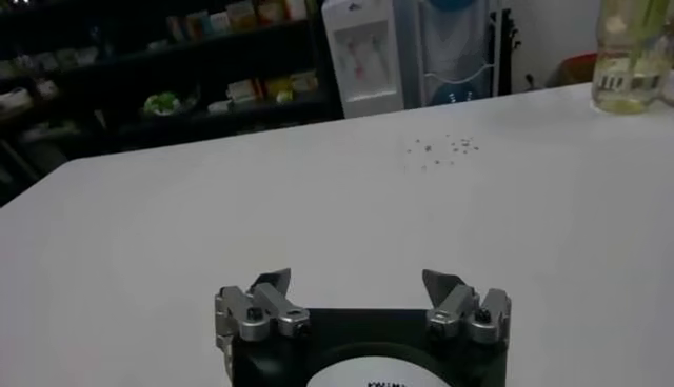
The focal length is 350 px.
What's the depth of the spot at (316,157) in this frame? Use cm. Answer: The camera is 59.2 cm from the spot at (316,157).
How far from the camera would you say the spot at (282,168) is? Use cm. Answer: 58.7 cm from the camera.
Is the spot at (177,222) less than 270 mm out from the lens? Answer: No.
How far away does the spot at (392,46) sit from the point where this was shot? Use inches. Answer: Roughly 59.2 in from the viewpoint.
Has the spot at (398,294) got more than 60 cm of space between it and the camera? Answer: No.
